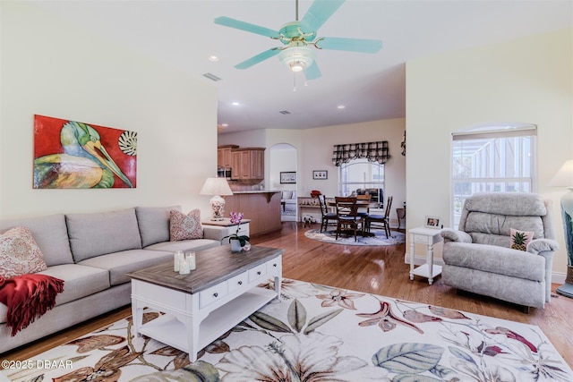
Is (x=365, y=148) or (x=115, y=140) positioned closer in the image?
(x=115, y=140)

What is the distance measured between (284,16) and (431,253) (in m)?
3.13

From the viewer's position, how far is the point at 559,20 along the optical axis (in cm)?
297

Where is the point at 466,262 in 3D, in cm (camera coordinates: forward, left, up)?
(280, -189, -75)

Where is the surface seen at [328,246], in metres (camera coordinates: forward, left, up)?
(5.24, -0.81, -1.08)

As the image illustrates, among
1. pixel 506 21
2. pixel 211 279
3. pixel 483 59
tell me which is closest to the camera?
pixel 211 279

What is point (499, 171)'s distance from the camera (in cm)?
371

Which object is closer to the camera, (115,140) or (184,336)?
(184,336)

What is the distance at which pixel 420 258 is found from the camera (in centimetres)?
398

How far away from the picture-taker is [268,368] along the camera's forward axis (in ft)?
5.75

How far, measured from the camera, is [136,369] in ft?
5.67

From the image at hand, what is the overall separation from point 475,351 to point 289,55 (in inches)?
102

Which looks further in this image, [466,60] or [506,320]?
[466,60]

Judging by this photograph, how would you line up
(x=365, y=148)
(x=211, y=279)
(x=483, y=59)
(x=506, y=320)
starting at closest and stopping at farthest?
(x=211, y=279) < (x=506, y=320) < (x=483, y=59) < (x=365, y=148)

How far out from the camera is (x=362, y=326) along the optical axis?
2252 millimetres

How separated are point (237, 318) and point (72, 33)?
3424 millimetres

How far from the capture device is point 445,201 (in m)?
3.79

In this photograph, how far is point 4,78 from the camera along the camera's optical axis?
7.95ft

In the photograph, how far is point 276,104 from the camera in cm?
580

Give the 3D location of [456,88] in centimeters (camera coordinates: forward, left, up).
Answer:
(369, -233, 142)

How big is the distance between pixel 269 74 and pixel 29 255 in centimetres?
361

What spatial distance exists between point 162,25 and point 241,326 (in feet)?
10.5

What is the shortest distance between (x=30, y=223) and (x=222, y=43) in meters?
2.75
